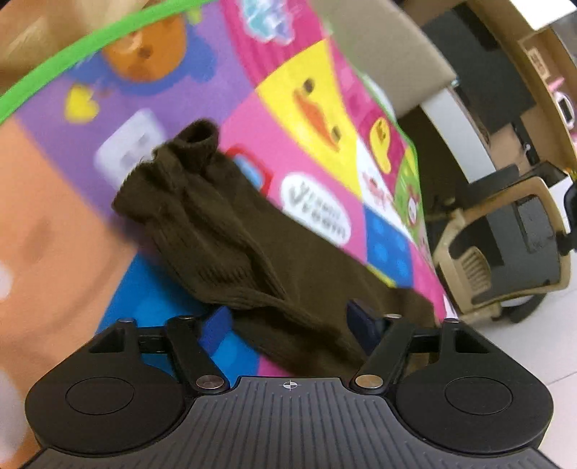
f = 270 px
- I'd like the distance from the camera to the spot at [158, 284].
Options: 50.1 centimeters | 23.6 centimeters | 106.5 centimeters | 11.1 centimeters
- 11.1 centimeters
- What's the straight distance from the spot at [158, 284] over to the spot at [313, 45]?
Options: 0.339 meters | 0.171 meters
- 0.339 meters
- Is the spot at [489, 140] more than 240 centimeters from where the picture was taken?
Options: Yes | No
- No
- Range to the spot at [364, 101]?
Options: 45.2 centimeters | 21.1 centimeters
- 45.2 centimeters
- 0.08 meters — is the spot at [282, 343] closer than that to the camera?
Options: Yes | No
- No
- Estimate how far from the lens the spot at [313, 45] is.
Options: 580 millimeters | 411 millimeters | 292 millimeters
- 292 millimeters
